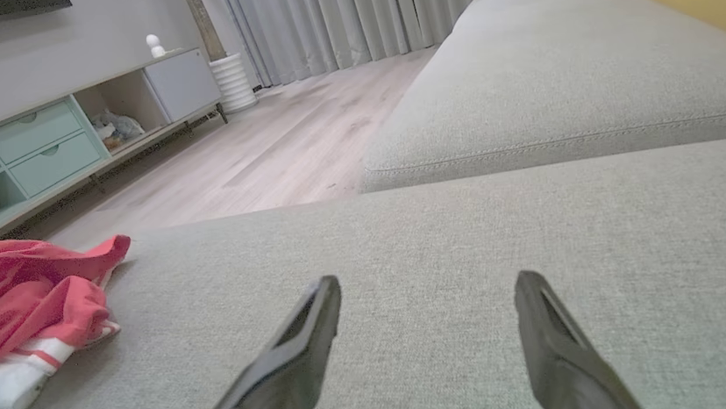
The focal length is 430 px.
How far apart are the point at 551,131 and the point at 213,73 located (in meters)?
3.12

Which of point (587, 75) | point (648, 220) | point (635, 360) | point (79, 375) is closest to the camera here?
point (635, 360)

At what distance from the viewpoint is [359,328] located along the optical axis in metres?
0.22

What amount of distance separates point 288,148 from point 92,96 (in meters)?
1.28

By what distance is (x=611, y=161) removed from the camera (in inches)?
12.24

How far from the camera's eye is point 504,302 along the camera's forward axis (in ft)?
0.65

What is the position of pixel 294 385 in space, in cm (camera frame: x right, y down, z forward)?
(-1.3, 3.3, 7.8)

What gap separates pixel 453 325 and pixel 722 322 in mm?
110

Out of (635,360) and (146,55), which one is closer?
(635,360)

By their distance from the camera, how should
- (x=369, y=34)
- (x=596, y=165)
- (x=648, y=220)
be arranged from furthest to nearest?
(x=369, y=34)
(x=596, y=165)
(x=648, y=220)

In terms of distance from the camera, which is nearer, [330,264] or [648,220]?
[648,220]

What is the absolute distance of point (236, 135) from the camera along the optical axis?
107.53 inches

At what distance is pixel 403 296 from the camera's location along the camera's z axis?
9.01 inches

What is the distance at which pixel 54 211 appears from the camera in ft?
8.00

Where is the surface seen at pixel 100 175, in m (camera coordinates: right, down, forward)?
(-1.482, -0.151, 2.693)

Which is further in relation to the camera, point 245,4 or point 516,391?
point 245,4

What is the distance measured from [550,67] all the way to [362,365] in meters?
0.57

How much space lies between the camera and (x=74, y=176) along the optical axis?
2155 millimetres

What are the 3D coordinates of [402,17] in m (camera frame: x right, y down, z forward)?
(0.316, -1.452, 3.543)

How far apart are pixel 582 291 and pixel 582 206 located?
0.09 m

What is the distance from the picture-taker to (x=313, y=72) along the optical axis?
13.034ft

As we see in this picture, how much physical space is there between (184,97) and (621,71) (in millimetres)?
2721

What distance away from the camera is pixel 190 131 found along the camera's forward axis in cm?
331.8
